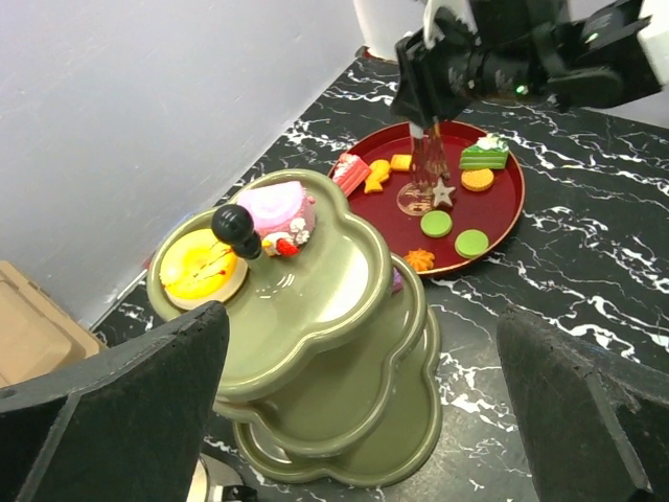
Input: What's the depth to pixel (477, 289), in inches? Return JSON.
Output: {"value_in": 22.9}
Input: closer to camera: pixel (516, 350) or pixel (167, 28)? Return JSON.
Output: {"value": "pixel (516, 350)"}
Input: What distance is pixel (150, 172) from the camera at, in inches? Return JSON.
Output: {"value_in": 28.1}
Input: Give the depth of pixel (450, 152) relative to the camera. I need it in inches. Return JSON.
Output: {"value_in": 28.6}
Input: Tell me how far into the scene pixel (395, 173) sits, measured from the camera. I need it in inches. Return JSON.
Output: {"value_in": 28.7}
Input: Estimate the true distance between pixel (79, 304) and pixel (450, 152). I need it in inches. Return JSON.
Output: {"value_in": 24.4}
Input: How much distance separates the camera from pixel (79, 304), in inches? Return JSON.
Output: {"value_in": 27.8}
